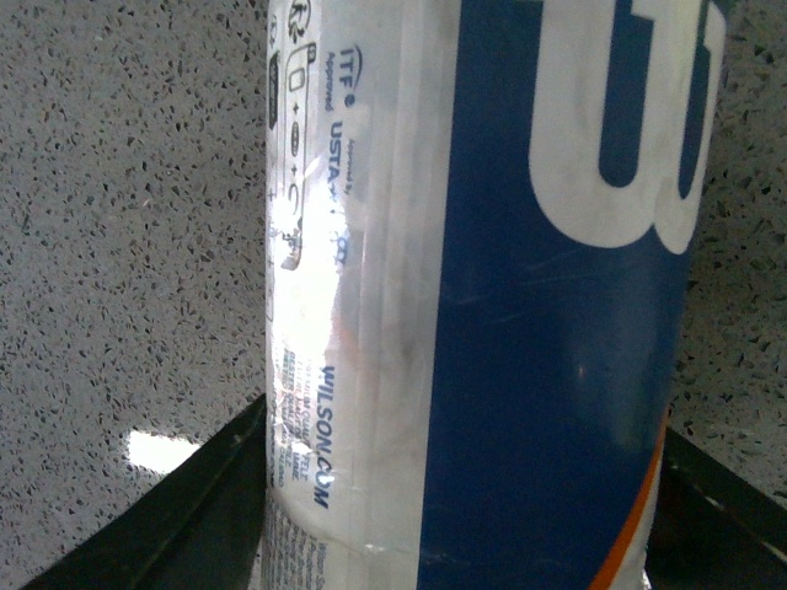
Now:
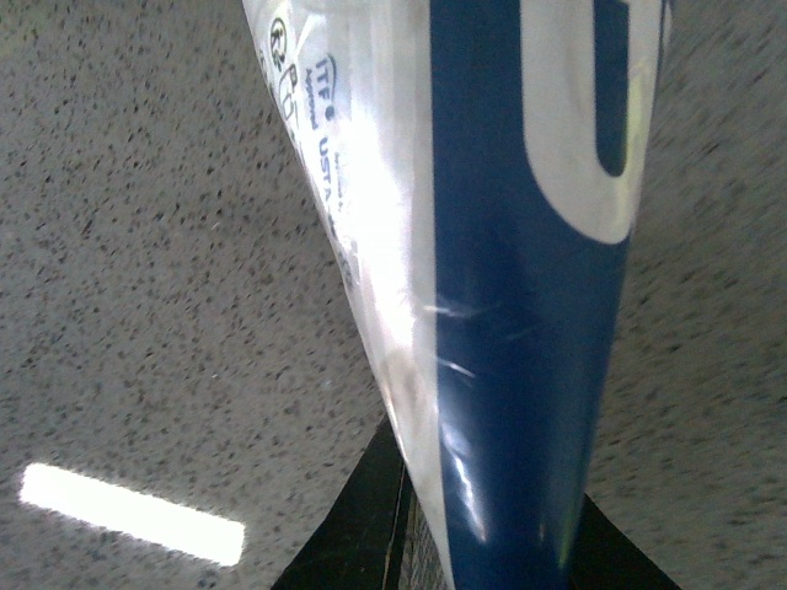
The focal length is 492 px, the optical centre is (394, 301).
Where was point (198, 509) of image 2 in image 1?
hidden
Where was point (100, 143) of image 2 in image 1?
[18, 127]
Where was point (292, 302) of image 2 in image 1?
[236, 279]
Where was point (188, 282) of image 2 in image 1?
[130, 269]
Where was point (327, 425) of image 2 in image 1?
hidden
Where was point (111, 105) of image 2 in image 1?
[19, 81]
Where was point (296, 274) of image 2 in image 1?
[236, 246]
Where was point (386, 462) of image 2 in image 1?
on the gripper
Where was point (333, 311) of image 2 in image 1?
hidden
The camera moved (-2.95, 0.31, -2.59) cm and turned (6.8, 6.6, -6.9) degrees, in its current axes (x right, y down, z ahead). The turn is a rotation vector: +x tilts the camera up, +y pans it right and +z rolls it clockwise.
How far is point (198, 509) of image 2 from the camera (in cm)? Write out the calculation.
Match in image 1: hidden, so can't triangulate
Depth: about 17.1 cm
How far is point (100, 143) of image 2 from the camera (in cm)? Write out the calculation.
Match in image 1: (18, 127)
Lens distortion: small
With the camera's turn undone = (18, 127) rotated by (-6.8, -6.6, 6.9) degrees = (-39, 128)
Disparity in x = -39 - 100 = -139 px
Pixels from centre = -39 - 394 = -433 px
Depth = (focal length * move right - pixels from centre * move ahead) / disparity = (492 * (-2.95) - (-433) * (-2.59)) / (-139) = (-1451.4 - 1121.47) / (-139) = -2572.87 / (-139) = 18.5 cm
